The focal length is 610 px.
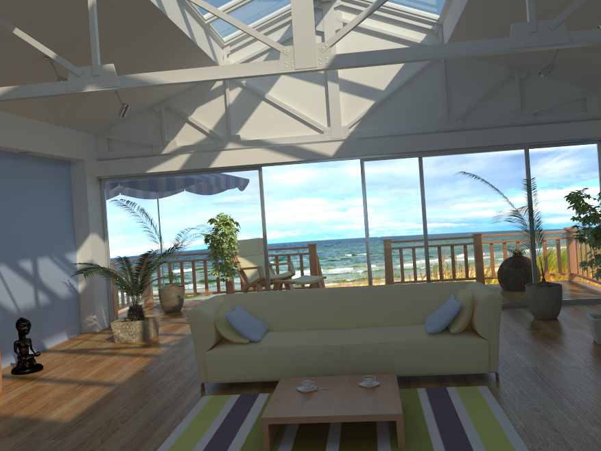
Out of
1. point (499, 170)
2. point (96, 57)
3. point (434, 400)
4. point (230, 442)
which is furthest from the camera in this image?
point (499, 170)

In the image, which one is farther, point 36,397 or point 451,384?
point 36,397

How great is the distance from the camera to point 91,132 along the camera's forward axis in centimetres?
784

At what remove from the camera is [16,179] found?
652 centimetres

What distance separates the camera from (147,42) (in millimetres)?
5946

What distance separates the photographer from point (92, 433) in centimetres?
402

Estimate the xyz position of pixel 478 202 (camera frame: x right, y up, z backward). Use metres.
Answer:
(2.21, 0.28, -7.56)

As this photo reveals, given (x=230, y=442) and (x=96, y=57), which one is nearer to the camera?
(x=230, y=442)

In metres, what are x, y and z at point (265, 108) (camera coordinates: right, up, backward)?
(-0.46, 1.51, -7.84)

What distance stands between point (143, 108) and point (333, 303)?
13.4ft

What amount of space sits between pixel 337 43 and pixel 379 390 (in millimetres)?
5134

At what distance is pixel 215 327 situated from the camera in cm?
484

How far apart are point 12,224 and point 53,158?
1199 mm

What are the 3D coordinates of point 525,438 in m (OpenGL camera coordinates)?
(1.27, -1.20, -3.47)

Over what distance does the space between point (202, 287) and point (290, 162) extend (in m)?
2.01

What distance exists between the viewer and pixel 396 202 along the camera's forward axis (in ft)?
25.2

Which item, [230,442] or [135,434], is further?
[135,434]

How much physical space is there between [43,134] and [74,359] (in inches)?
98.0

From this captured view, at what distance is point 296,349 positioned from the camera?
15.4 feet

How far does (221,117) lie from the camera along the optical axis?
26.0ft

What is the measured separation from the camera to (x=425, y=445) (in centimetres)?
343

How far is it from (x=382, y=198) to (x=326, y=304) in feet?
8.86

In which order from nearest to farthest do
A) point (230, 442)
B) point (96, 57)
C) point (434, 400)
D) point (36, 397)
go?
point (230, 442)
point (96, 57)
point (434, 400)
point (36, 397)
